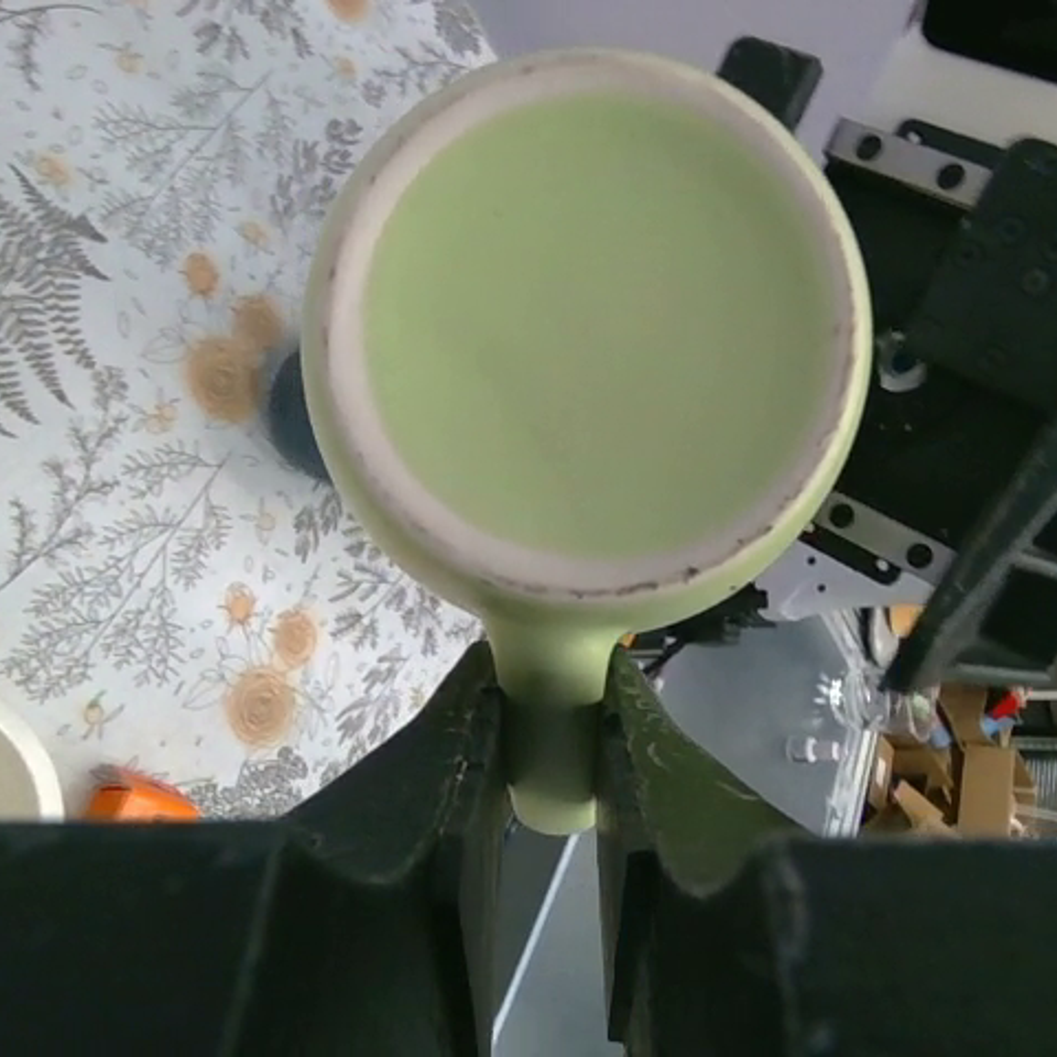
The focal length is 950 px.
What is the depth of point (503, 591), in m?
0.097
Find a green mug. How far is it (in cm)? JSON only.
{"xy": [586, 298], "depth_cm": 9.8}
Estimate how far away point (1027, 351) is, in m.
0.198
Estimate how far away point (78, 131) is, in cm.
44.6
